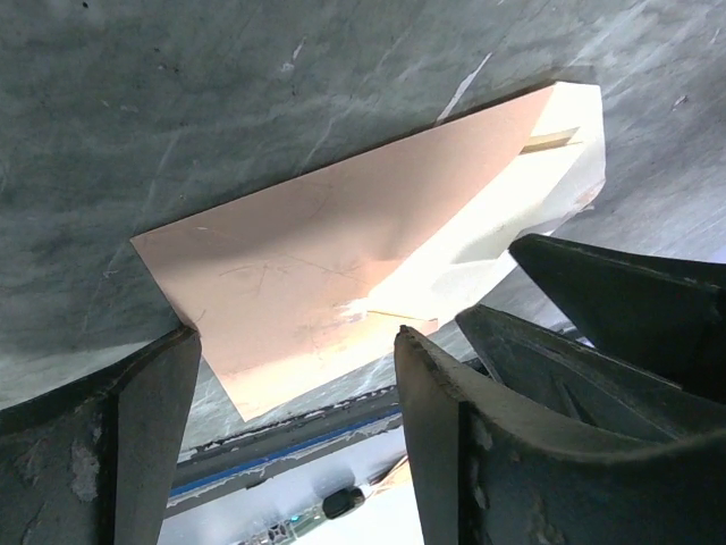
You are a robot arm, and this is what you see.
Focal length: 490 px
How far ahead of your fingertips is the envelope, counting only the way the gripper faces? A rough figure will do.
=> Approx. 2 centimeters
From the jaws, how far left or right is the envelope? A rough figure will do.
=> Right 2 centimeters
